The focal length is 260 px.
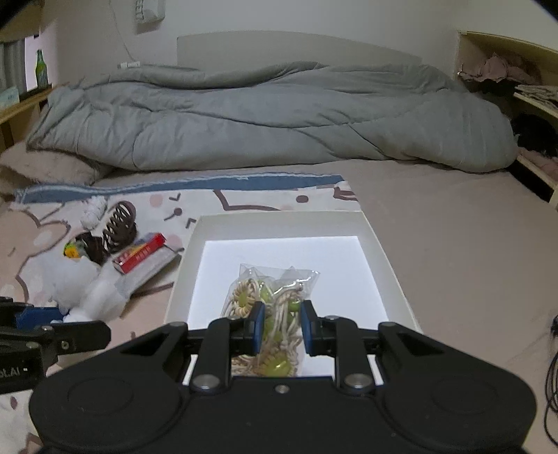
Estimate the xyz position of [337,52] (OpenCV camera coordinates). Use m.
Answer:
(0.238, -0.851, 0.921)

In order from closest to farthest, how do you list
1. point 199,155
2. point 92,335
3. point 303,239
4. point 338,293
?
point 92,335 < point 338,293 < point 303,239 < point 199,155

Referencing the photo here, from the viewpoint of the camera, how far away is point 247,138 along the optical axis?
645mm

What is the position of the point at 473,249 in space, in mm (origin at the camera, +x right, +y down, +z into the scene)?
(394, 15, 439)

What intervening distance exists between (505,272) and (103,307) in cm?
62.0

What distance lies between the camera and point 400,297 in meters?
0.288

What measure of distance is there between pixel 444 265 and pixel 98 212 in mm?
703

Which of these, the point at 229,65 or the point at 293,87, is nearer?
the point at 293,87

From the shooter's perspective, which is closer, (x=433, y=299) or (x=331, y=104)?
(x=433, y=299)

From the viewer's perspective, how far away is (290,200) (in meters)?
0.517

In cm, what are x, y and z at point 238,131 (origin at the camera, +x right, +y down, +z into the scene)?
(-12.5, -29.7, 64.4)

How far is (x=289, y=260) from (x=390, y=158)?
1.841 ft

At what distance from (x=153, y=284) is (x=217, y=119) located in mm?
502

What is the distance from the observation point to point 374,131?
26.52 inches

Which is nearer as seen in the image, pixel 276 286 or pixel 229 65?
pixel 276 286

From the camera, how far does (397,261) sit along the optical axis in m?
0.414

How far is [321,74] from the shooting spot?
828 millimetres

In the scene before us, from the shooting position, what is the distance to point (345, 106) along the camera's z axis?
66.7cm

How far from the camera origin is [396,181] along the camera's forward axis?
0.639 meters

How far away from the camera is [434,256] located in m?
0.423

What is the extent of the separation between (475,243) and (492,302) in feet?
0.538

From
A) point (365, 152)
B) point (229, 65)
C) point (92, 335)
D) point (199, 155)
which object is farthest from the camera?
point (229, 65)

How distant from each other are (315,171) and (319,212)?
26.7cm
